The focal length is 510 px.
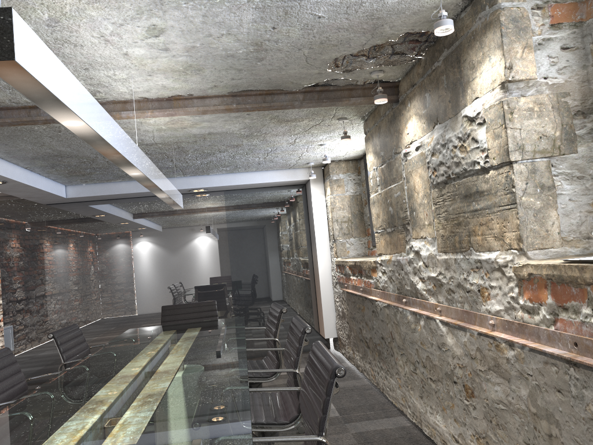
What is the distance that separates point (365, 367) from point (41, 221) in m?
4.02

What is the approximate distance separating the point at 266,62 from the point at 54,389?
179 cm

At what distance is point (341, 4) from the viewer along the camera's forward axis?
2050mm

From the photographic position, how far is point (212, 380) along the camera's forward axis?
2.04 metres

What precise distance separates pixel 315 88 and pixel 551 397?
2071 mm

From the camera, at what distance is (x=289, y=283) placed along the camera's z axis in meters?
6.18

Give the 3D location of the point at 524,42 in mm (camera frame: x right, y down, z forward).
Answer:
(853, -675, 1922)

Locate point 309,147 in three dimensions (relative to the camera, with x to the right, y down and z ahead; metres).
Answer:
(0.12, -0.70, 4.79)

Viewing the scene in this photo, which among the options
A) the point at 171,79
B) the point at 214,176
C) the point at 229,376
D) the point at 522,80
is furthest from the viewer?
the point at 214,176

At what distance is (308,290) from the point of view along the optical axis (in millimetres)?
6194

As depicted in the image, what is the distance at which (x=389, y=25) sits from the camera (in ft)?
7.52

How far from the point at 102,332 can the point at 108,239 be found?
1084 millimetres

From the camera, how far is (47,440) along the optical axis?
4.87 feet

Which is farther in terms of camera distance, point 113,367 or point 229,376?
point 113,367

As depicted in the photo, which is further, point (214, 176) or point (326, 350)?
point (214, 176)

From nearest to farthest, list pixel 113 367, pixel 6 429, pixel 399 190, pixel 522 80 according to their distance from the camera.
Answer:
1. pixel 6 429
2. pixel 522 80
3. pixel 113 367
4. pixel 399 190

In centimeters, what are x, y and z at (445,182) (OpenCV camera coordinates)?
(73, -20, 252)

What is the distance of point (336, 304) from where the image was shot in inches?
223

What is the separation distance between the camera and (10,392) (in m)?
2.48

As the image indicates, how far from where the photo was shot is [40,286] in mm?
5888

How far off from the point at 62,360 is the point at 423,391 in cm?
221

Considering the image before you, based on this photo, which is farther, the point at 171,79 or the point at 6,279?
the point at 6,279

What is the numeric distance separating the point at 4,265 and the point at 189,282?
6.87 ft
